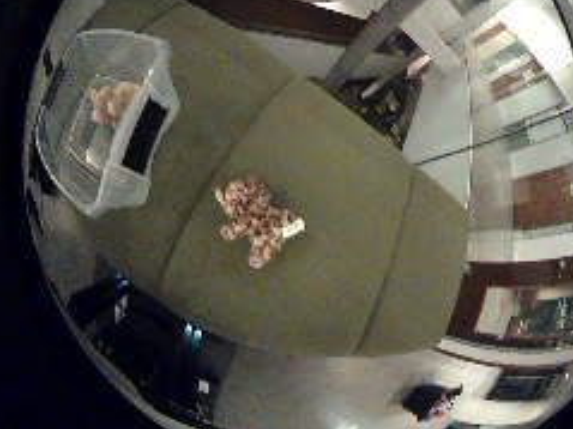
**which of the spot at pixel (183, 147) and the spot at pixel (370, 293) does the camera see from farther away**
the spot at pixel (370, 293)

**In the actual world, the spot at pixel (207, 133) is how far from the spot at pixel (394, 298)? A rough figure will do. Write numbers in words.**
seven hundred thirty-nine millimetres

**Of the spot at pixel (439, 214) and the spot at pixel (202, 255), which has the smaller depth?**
the spot at pixel (202, 255)

